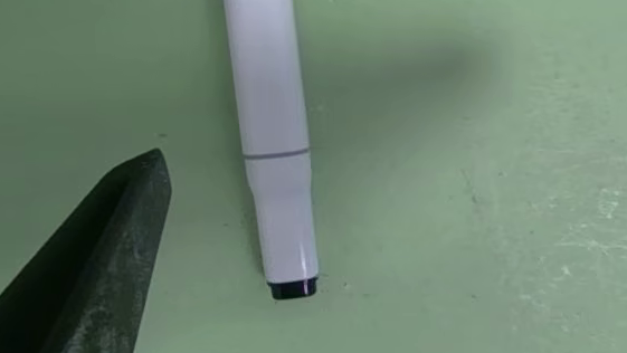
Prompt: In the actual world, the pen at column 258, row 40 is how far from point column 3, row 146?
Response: 7.1 centimetres.

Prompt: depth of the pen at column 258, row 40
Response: 16.8 centimetres.

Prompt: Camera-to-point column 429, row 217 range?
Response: 19.0 centimetres.

